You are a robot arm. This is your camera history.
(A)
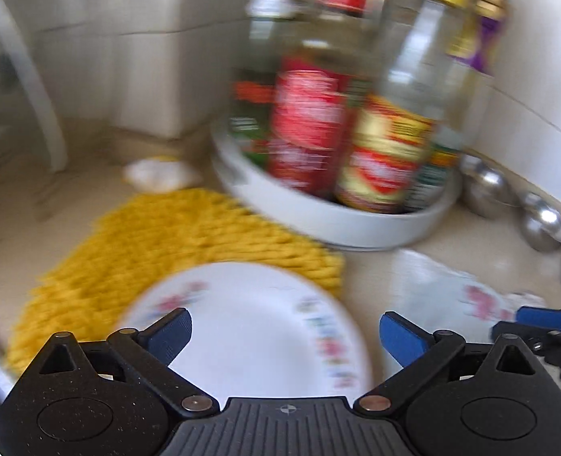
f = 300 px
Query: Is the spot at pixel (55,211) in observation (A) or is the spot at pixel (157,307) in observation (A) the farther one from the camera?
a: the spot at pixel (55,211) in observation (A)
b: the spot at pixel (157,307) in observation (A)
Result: a
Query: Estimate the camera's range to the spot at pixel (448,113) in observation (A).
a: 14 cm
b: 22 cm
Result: b
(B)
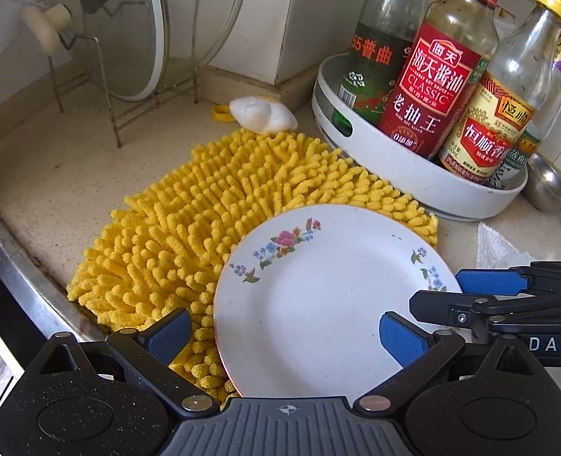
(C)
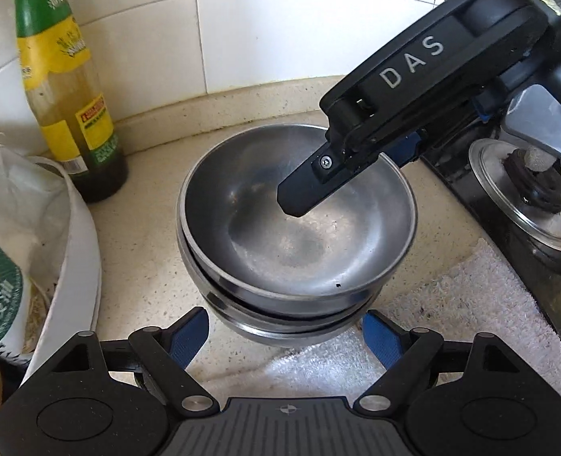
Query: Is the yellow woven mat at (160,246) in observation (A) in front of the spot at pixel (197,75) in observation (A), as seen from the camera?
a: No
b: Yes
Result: b
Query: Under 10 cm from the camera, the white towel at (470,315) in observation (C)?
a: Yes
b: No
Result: b
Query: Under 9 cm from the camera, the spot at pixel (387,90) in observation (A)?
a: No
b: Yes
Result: a
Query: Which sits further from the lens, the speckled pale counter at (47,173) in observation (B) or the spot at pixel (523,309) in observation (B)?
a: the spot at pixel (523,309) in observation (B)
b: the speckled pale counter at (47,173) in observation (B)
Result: b
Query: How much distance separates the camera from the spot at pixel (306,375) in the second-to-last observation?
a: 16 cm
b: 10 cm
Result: a
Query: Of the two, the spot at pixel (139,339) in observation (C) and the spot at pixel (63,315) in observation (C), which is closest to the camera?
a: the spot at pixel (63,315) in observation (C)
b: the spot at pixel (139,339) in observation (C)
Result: b
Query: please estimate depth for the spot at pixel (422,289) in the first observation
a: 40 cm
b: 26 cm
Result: b
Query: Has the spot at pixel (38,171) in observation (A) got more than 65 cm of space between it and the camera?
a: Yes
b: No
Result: b
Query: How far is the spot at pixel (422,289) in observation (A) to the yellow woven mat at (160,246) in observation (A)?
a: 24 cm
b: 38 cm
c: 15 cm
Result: a
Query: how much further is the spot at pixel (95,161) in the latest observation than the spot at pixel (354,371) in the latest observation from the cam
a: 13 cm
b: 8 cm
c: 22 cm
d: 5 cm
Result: b
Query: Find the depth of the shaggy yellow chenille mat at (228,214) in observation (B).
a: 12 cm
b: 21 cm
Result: b
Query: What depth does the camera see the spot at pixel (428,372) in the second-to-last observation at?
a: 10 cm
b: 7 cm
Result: b
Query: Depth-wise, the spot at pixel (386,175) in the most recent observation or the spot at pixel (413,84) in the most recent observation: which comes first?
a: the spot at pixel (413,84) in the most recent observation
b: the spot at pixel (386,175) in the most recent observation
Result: a
